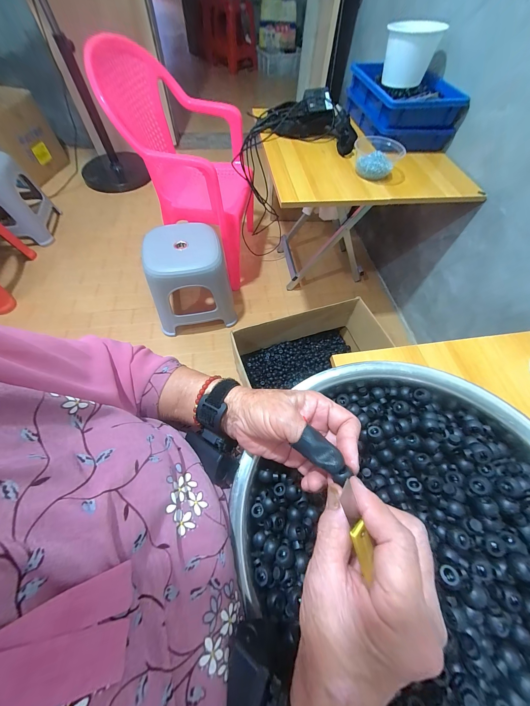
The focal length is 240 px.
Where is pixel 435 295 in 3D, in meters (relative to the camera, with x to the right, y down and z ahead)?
(0.653, -0.220, 0.934)

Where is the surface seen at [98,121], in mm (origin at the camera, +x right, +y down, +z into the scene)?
(-1001, -1399, 1473)

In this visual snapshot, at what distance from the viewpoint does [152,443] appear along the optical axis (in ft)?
0.760

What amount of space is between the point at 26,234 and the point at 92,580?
1677 millimetres

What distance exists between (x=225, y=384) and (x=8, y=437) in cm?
16.9

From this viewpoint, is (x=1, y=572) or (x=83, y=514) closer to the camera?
(x=1, y=572)

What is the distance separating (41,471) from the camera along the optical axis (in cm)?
16.0

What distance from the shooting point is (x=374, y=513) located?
0.166m

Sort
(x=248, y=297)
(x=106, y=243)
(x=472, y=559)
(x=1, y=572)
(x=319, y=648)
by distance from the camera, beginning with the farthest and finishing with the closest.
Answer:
(x=106, y=243) → (x=248, y=297) → (x=472, y=559) → (x=319, y=648) → (x=1, y=572)

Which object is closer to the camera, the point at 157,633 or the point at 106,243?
the point at 157,633

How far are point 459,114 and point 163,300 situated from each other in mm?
1079

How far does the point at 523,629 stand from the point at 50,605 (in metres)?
0.358

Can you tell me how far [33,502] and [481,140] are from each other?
1179 millimetres

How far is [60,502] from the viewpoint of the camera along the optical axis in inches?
6.22

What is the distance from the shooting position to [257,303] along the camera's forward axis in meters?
1.107

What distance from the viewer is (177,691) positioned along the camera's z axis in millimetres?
160

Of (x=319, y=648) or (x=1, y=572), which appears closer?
(x=1, y=572)

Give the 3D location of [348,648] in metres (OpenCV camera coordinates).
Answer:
(0.047, 0.167, 0.138)

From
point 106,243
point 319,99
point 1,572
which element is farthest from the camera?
point 106,243

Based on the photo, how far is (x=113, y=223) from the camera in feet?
4.835

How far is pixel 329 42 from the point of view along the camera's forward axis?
3.608ft

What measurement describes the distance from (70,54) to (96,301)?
1261 mm

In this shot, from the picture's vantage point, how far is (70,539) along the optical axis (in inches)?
6.04
